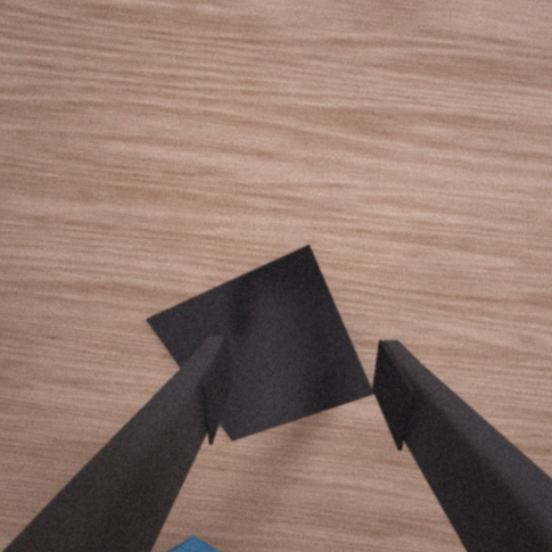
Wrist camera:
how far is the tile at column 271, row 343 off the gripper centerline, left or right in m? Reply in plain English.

Centering the tool tip on the tile at column 271, row 343 calls for a sideways translation of 0.014 m to the left.

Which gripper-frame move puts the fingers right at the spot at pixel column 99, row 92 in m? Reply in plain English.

The move that takes the tool tip to the spot at pixel column 99, row 92, in its own frame, is 0.075 m to the left, 0.099 m up and 0.020 m forward.

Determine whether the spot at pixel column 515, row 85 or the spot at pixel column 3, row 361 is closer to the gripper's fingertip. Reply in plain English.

For the spot at pixel column 515, row 85 versus the spot at pixel column 3, row 361, the item nearer the tool tip is the spot at pixel column 515, row 85.

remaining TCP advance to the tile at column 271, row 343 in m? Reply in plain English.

The approach depth from the fingertips to the tile at column 271, row 343 is about 0.020 m.

